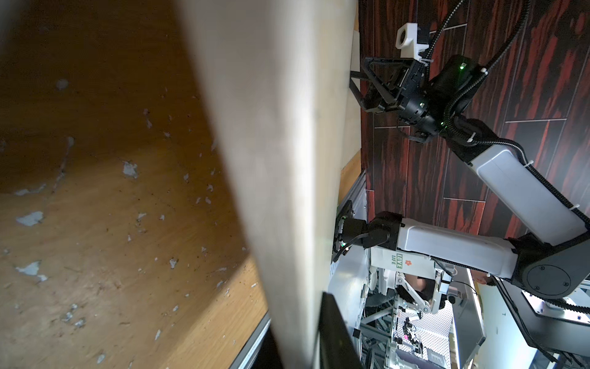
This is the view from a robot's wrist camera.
[request] If you measured from the camera, would the table at <95, 224> or the point at <230, 330> be closer?
[reply] The table at <95, 224> sits closer.
[request] Please identify which of the point at <76, 95> and the point at <498, 97> is nearest the camera.
[reply] Going with the point at <76, 95>.
[request] Which is the closer of the two, the point at <125, 192> or the point at <446, 219>?
[reply] The point at <125, 192> is nearer the lens.
[request] Quick one: the point at <446, 128> nearer the lens than the point at <112, 249>? (yes/no)
[reply] No
[request] Q: distance between the point at <446, 219> and the table at <95, 224>? (Unit: millimeters)
[reply] Close to 859 millimetres.
[request] Give the 3D distance separating the point at <446, 128> and the point at <125, 192>. (Unit: millimeters)
[reply] 466 millimetres or so.
